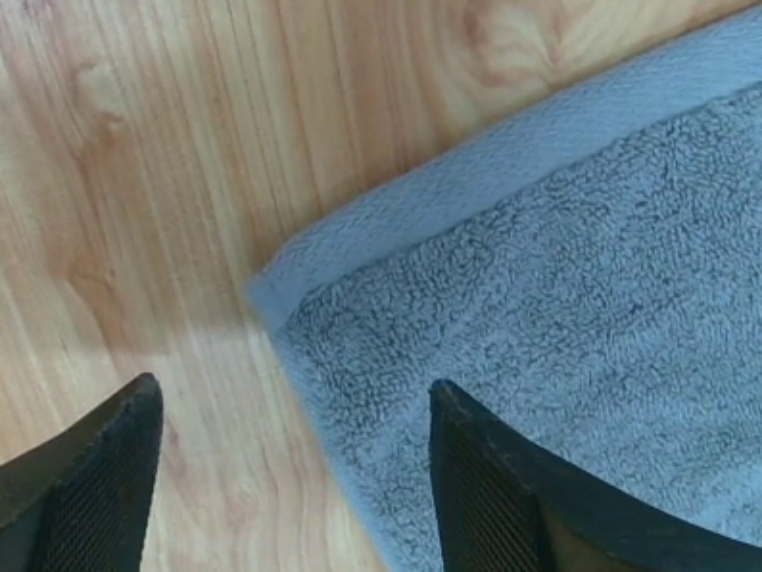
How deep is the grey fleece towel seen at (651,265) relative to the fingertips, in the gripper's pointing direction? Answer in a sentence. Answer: Measured along the approach axis, the fingertips are short of the grey fleece towel seen at (651,265) by 31 millimetres.
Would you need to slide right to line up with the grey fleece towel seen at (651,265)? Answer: Yes
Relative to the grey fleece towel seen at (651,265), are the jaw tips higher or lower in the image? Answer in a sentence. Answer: In the image, the jaw tips appear lower than the grey fleece towel seen at (651,265).
